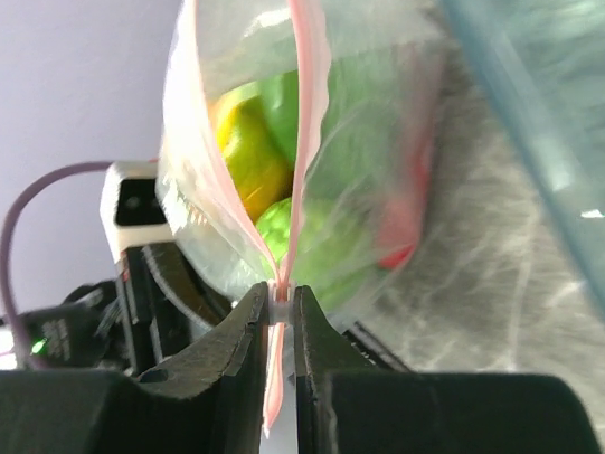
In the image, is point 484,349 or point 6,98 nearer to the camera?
point 484,349

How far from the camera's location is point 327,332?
0.099 m

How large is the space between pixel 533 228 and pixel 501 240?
0.069ft

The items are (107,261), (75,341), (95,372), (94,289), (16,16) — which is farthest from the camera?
(107,261)

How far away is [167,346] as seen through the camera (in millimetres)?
281

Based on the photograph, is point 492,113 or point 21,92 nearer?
point 492,113

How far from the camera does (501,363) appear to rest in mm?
254

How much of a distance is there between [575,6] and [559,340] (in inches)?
6.15

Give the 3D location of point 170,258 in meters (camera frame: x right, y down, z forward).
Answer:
(-0.087, 0.021, 0.288)

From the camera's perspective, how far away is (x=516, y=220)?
23.3cm

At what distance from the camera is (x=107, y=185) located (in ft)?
0.968

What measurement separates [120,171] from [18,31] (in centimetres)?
45.1

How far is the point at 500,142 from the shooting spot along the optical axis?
0.772 feet

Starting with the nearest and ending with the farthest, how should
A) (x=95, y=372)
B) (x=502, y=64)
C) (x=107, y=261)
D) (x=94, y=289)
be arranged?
(x=95, y=372), (x=502, y=64), (x=94, y=289), (x=107, y=261)

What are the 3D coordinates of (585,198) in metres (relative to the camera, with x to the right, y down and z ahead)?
(0.129, -0.013, 0.200)

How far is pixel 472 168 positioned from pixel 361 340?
0.192m

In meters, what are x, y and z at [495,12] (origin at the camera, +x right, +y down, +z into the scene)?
(0.099, -0.110, 0.228)

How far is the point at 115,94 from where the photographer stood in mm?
661

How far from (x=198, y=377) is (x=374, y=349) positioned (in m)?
0.315

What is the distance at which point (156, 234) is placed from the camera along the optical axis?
0.996 feet

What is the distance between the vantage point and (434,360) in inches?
11.96

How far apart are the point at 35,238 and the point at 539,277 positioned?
70.4 cm

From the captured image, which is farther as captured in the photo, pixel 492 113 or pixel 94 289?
pixel 94 289
